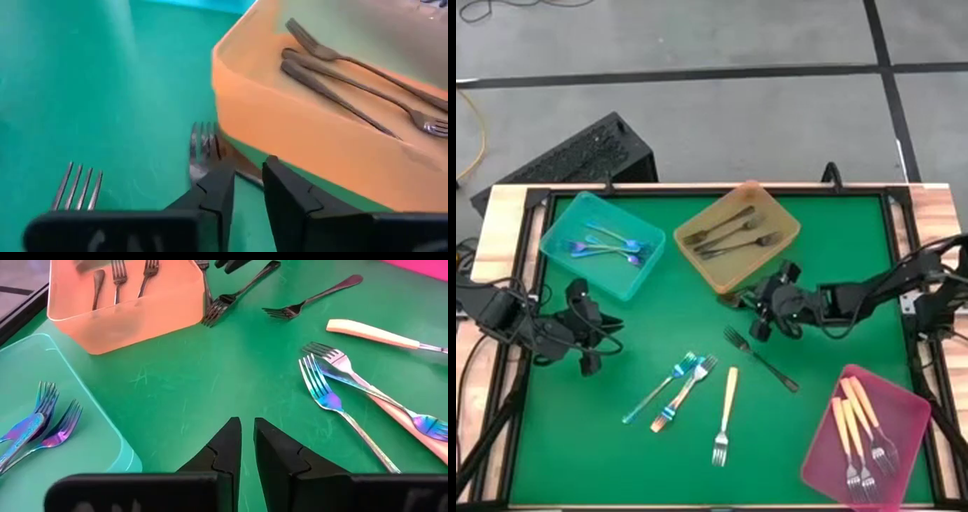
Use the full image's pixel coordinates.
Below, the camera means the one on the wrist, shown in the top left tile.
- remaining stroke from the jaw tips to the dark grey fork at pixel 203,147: 5.9 cm
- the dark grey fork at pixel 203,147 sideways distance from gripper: Left: 2.7 cm
